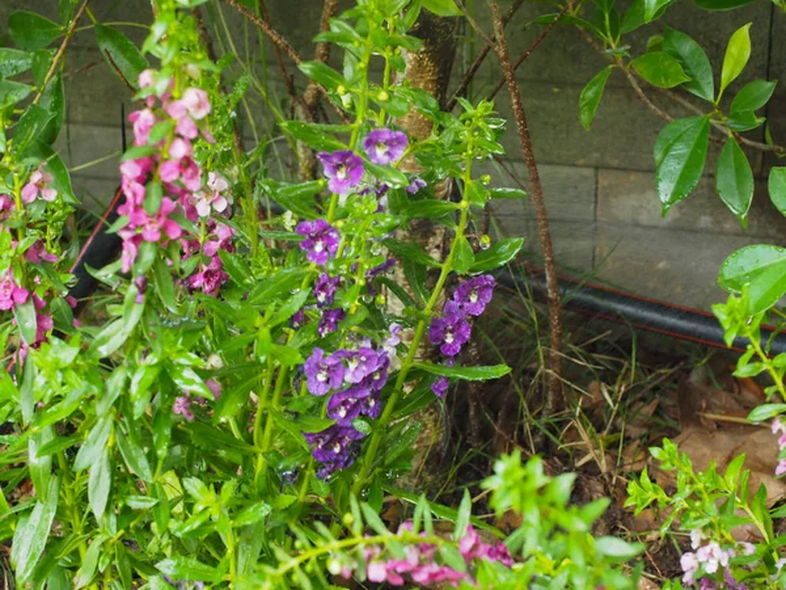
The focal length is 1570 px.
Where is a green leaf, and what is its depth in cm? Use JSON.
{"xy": [36, 532], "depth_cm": 96.3}
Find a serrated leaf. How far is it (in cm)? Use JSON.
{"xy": [680, 159], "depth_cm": 113.5}
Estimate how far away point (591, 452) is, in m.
1.28
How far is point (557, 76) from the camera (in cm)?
152.0
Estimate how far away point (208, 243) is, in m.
1.04
